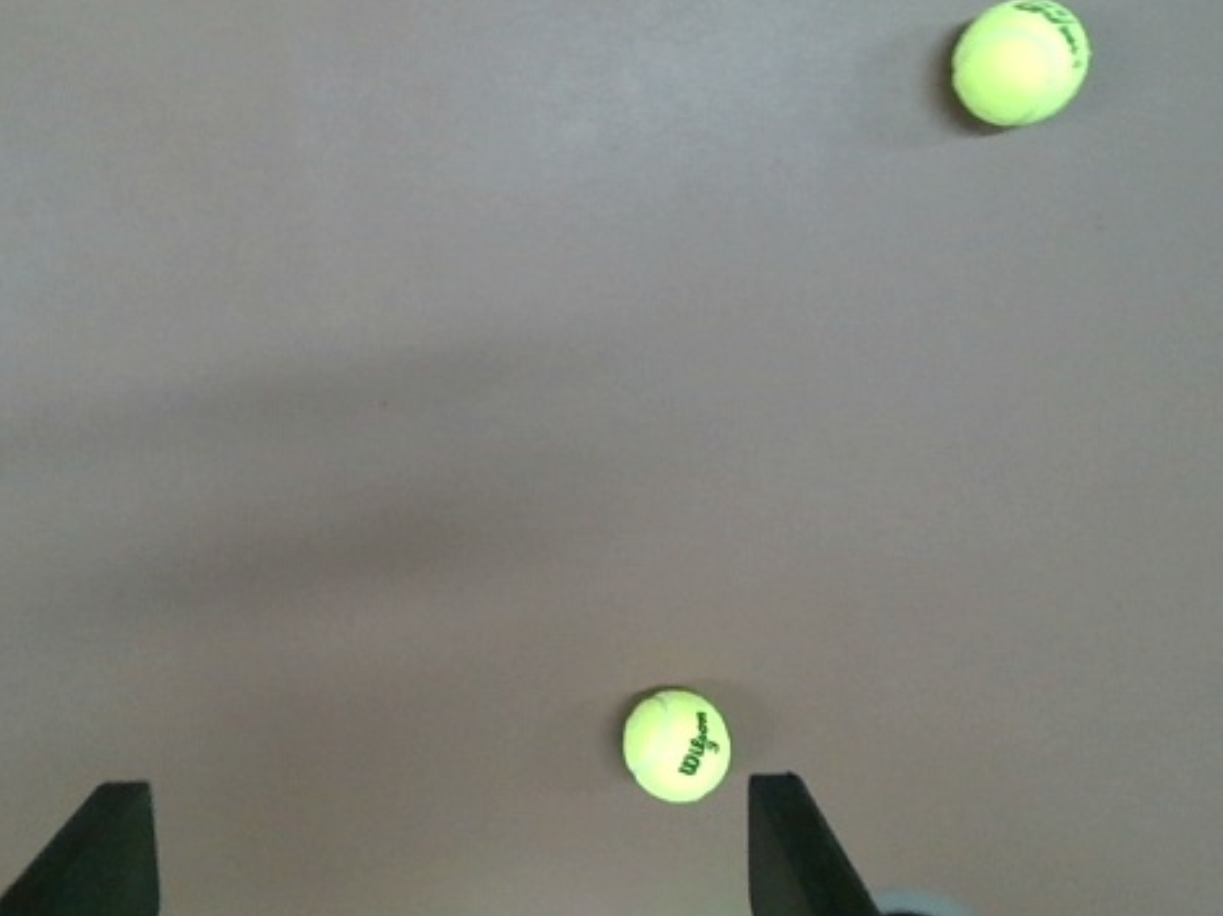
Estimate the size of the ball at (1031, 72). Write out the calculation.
Real size ≈ 6.8 cm
Opposite edges: (977, 18), (1066, 106)
Size in the image = √((1066 - 977)² + (106 - 18)²) = 125 px
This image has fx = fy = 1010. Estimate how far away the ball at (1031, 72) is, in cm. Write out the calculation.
Depth = focal length × real size / size in the image = 1010 × 6.8 / 125 = 54.9 cm
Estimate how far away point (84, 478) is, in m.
0.657
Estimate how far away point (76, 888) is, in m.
0.122
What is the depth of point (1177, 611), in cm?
65.8
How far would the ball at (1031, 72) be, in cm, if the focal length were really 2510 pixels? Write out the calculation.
Depth = focal length × real size / size in the image = 2510 × 6.8 / 125 = 136.5 cm
